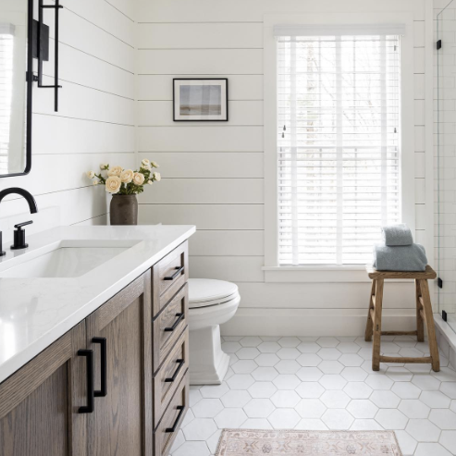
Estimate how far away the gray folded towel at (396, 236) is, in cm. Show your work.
Endpoints: (382, 235), (412, 235)
Real span: about 17.0 cm
Span in pixels = 412 - 382 = 30 px
Focal length: about 470 px
Distance from the camera = focal length * real span / span in pixels = 470 * 17.0 / 30 = 266.3 cm
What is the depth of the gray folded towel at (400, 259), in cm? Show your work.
Endpoints: (374, 257), (426, 257)
Real span: about 30.3 cm
Span in pixels = 426 - 374 = 52 px
Distance from the camera = focal length * real span / span in pixels = 470 * 30.3 / 52 = 273.9 cm
